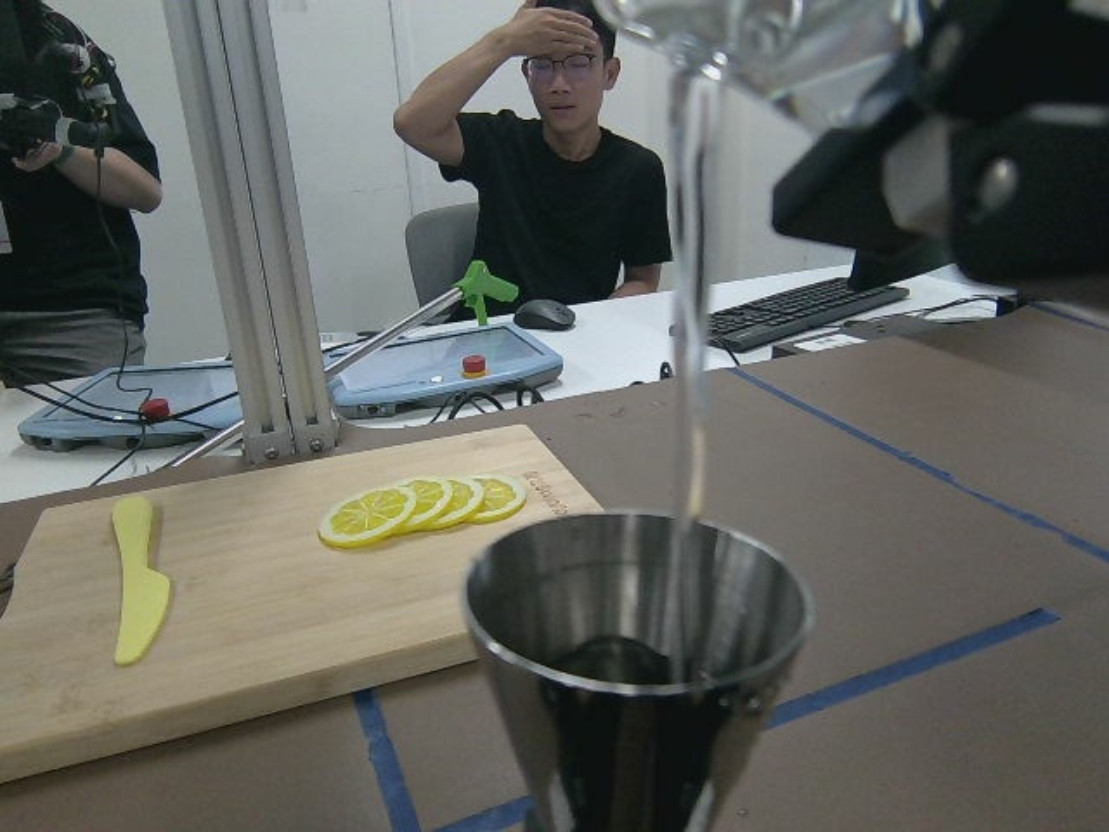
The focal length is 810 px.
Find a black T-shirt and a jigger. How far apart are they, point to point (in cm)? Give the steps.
Black T-shirt: at (560, 224), depth: about 172.7 cm
Jigger: at (629, 741), depth: about 10.1 cm
Offset across the image: about 46.0 cm
Depth offset = 172.7 - 10.1 = 162.6 cm
Distance = sqrt(offset across the image^2 + depth offset^2) = sqrt(46.0^2 + 162.6^2) = 169.0 cm
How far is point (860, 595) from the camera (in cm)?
42.2
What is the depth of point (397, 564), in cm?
43.7
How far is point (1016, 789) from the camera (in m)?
0.303
